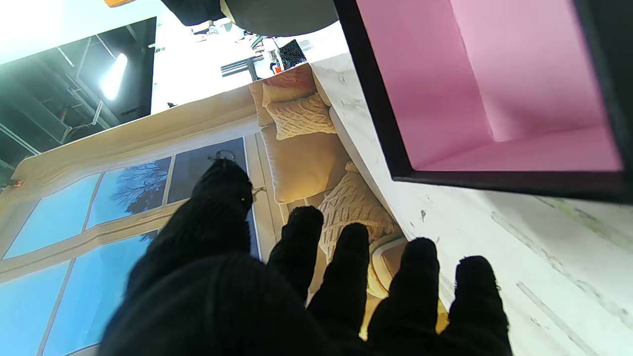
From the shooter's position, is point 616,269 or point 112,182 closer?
point 616,269

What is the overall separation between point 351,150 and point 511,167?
0.620 meters

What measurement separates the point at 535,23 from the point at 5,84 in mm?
4005

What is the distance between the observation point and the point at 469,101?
0.173 m

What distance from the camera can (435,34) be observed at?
0.557 ft

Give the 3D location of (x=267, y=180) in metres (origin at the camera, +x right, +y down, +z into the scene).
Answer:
(-0.119, -0.002, 0.684)

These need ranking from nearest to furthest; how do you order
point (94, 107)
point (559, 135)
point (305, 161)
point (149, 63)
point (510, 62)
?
point (559, 135) → point (510, 62) → point (305, 161) → point (94, 107) → point (149, 63)

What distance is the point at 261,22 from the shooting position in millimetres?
266

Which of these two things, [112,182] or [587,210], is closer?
[587,210]

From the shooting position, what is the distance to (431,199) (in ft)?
0.996

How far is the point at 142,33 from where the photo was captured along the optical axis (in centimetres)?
388.6

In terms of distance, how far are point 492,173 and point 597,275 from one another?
0.369 ft

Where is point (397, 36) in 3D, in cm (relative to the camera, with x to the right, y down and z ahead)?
(5.1, -8.9, 16.7)

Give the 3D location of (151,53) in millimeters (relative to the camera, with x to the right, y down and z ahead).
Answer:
(-2437, -1891, 3985)

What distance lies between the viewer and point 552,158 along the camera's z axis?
8.7 cm

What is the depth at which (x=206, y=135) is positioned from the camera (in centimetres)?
87.2

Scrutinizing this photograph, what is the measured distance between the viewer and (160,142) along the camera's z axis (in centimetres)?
88.9

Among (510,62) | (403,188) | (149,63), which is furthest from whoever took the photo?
(149,63)

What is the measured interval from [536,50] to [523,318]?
0.203 meters

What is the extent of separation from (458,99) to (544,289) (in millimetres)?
142

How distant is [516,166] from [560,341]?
0.592 feet

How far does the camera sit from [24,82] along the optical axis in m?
2.847

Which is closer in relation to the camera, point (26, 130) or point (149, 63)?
point (26, 130)
